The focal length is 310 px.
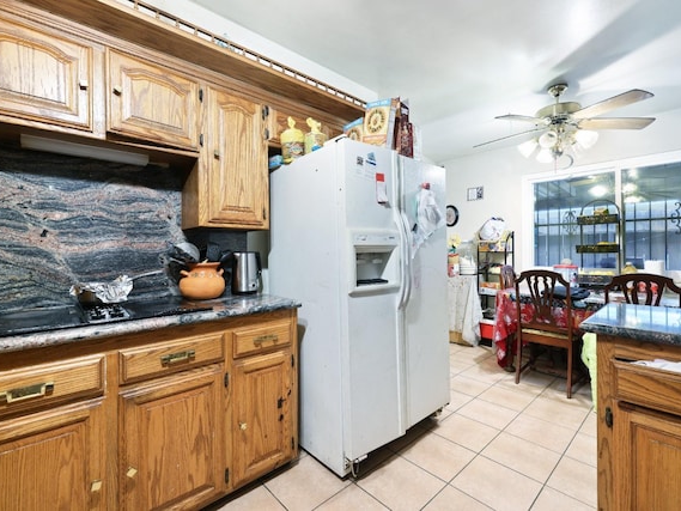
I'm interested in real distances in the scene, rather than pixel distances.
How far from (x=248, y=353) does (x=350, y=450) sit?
0.69m

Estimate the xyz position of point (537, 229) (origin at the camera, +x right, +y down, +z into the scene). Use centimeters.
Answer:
(266, -35, 413)

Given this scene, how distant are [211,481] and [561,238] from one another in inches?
175

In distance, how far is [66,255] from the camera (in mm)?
1602

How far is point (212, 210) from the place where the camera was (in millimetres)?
1715

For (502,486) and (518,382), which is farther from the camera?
(518,382)

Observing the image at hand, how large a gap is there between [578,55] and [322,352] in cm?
273

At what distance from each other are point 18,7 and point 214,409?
180 centimetres

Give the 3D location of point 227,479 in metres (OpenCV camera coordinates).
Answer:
(-0.51, 1.01, 1.42)

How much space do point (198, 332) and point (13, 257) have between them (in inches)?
38.1

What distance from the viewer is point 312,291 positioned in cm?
170

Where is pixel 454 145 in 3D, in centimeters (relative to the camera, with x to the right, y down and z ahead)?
(152, -147, 414)

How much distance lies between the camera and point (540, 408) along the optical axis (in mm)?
2226

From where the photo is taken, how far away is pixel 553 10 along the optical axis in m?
1.80

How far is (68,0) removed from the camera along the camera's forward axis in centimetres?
127

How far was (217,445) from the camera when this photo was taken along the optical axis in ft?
4.59

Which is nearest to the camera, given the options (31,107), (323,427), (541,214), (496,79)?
(31,107)

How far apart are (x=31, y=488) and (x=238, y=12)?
7.79 ft

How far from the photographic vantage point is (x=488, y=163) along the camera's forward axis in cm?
438

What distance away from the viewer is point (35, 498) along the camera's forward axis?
103cm

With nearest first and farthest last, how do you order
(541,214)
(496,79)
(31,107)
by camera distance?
1. (31,107)
2. (496,79)
3. (541,214)

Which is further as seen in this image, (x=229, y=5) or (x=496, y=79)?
(x=496, y=79)

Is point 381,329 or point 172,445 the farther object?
point 381,329
